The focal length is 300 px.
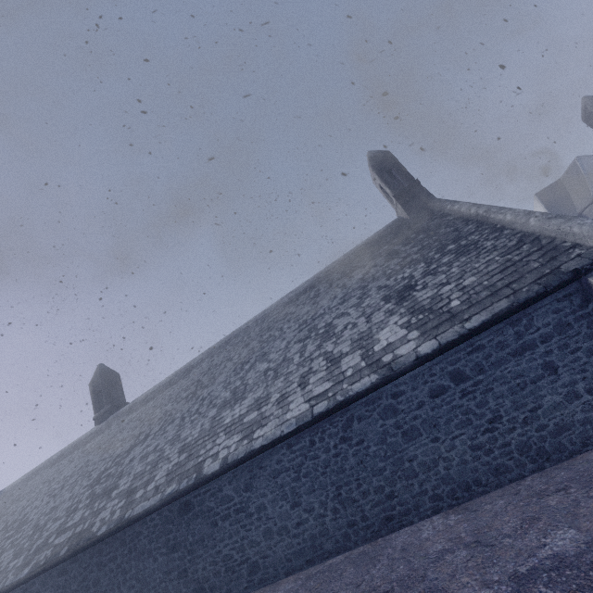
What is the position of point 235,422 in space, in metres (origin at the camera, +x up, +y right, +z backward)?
(-4.07, -1.95, -9.54)

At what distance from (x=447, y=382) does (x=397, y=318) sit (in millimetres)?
2303

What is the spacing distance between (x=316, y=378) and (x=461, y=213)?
7859mm

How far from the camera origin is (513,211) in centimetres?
854

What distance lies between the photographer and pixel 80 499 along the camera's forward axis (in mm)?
12453

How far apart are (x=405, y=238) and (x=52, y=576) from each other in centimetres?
1756

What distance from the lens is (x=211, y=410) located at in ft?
36.8

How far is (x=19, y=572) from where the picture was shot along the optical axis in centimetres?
1080

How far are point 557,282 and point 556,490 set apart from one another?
3882 millimetres

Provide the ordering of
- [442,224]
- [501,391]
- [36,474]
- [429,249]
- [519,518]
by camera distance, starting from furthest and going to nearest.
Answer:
[36,474] > [442,224] > [429,249] > [501,391] > [519,518]

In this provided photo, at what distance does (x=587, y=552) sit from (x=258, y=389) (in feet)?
27.1

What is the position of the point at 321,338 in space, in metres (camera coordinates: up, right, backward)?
(-1.45, 0.88, -10.21)

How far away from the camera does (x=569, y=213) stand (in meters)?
27.9

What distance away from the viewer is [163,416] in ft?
45.6

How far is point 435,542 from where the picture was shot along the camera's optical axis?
5.36 meters

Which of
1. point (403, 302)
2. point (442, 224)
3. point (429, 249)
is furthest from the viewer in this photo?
point (442, 224)

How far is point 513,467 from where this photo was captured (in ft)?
19.5

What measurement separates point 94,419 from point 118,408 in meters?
1.70

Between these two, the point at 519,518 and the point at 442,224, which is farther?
the point at 442,224

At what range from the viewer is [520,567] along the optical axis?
12.6 ft

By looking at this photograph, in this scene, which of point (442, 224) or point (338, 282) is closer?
point (442, 224)

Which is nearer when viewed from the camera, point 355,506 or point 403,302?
point 355,506

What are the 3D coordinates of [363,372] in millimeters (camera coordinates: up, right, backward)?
(-1971, 1732, -7645)
